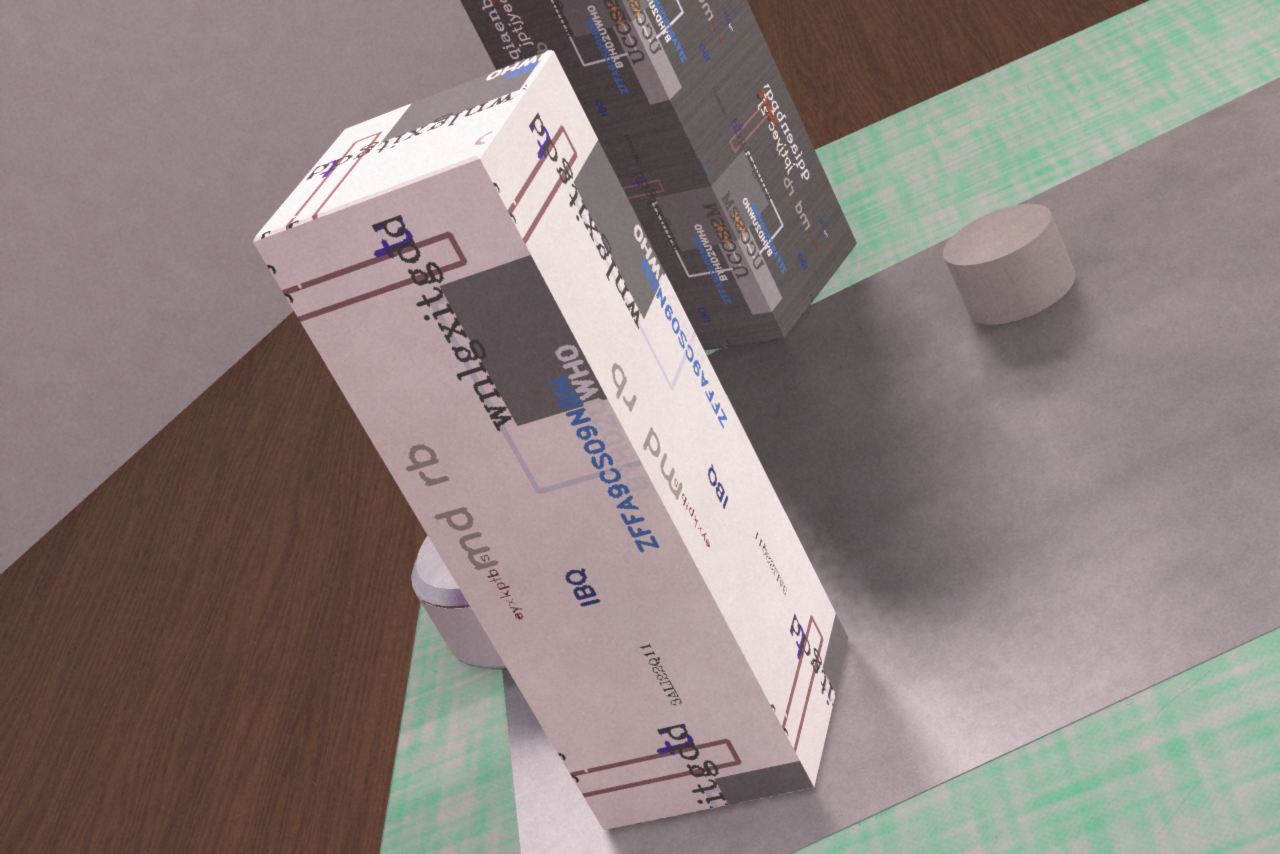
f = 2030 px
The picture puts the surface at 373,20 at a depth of 3940 millimeters.
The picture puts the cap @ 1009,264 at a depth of 719 millimeters.
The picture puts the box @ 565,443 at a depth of 508 millimeters.
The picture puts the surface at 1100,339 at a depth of 691 millimeters.
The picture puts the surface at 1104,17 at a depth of 3156 millimeters.
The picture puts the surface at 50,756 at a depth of 2602 millimeters.
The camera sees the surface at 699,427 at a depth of 545 millimeters.
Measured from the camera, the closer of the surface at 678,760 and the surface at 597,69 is the surface at 678,760.
